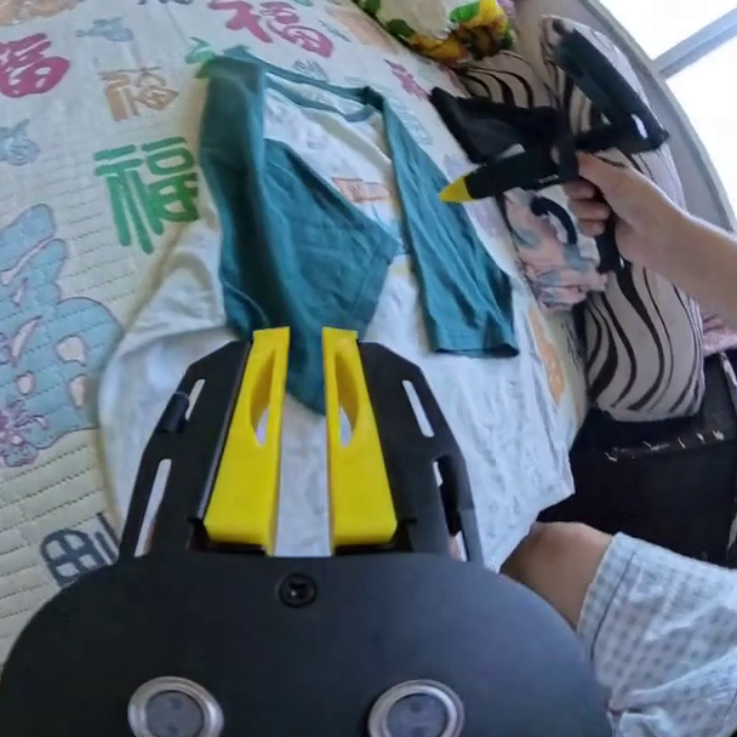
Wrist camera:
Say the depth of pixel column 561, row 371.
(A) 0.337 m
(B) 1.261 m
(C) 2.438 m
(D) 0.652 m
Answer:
D
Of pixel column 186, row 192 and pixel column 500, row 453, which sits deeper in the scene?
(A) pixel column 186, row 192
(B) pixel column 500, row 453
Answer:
B
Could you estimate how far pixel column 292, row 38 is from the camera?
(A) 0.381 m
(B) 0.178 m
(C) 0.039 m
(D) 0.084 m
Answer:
A
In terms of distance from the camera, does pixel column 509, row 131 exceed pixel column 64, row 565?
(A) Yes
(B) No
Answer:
A
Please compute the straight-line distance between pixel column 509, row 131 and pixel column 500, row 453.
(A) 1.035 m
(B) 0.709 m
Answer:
B
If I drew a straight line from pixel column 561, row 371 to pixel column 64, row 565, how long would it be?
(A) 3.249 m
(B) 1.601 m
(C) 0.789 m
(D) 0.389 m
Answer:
C
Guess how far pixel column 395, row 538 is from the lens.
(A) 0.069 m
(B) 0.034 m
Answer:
A
